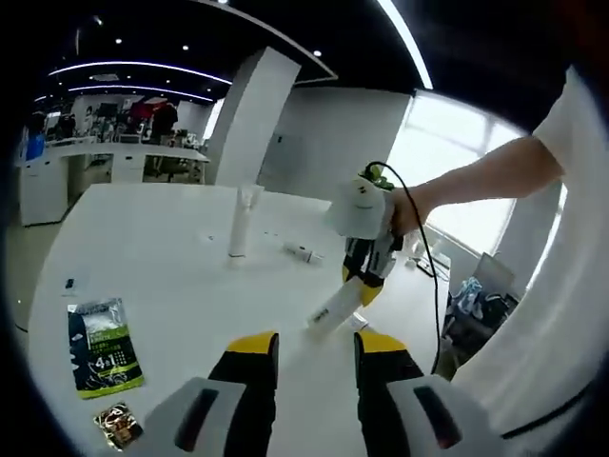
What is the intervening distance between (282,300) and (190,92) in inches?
271.31

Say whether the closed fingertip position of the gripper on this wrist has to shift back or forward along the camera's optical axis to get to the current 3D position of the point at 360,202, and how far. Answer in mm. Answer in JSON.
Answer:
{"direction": "forward", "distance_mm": 90}

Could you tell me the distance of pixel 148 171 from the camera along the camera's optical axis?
2.261m

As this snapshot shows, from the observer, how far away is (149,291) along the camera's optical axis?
9.85 inches

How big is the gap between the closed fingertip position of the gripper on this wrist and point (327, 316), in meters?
0.200

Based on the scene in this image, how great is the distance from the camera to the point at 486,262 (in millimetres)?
1306

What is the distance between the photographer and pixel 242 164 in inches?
101.16

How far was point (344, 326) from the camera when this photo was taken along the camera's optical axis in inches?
14.59

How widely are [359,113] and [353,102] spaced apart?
0.257 meters

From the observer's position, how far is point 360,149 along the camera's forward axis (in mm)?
2522

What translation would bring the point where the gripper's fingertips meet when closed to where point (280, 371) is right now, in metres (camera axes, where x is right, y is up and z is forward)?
(-0.044, -0.131, 0.110)

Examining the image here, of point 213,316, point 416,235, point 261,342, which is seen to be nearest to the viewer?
point 261,342

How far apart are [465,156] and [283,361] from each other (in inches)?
104.24

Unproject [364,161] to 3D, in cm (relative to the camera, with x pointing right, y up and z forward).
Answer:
(68.5, 107.6, 250.1)

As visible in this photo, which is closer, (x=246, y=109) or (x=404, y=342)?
(x=404, y=342)

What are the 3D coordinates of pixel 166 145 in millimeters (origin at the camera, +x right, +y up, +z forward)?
(-2280, 1480, 2206)

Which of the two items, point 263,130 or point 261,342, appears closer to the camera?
point 261,342

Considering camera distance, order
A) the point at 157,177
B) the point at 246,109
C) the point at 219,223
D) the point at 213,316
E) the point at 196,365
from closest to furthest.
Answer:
the point at 196,365
the point at 213,316
the point at 219,223
the point at 246,109
the point at 157,177

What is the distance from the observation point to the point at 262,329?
296 mm

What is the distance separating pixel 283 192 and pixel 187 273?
322.5cm

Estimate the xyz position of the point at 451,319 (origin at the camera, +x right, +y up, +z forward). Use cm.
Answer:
(129.6, -73.6, 146.8)

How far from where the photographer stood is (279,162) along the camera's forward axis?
11.203 feet

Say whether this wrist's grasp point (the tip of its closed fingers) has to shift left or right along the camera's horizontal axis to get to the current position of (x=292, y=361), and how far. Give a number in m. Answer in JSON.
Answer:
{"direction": "left", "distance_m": 0.029}

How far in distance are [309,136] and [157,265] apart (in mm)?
3235

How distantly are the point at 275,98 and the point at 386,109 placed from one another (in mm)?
1568

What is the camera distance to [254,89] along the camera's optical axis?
202.3 centimetres

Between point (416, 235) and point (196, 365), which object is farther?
point (416, 235)
